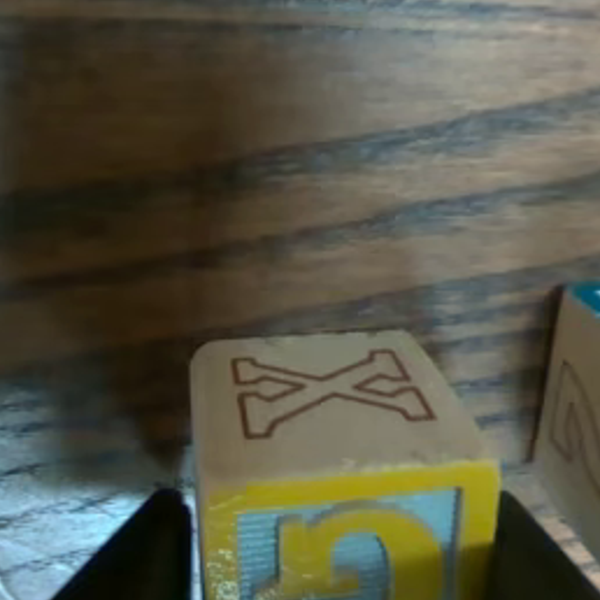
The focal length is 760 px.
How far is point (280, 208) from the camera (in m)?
0.093
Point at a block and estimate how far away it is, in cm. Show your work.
Location: (350, 480)
Endpoints: (200, 516), (495, 500)
Span in the image = √((495 − 200)² + (516 − 500)²) = 295 px
True span ≈ 3.0 cm
Depth = focal length × true span / span in the image = 760 × 3.0 / 295 = 7.7 cm
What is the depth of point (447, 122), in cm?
9.3
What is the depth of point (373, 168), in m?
0.093
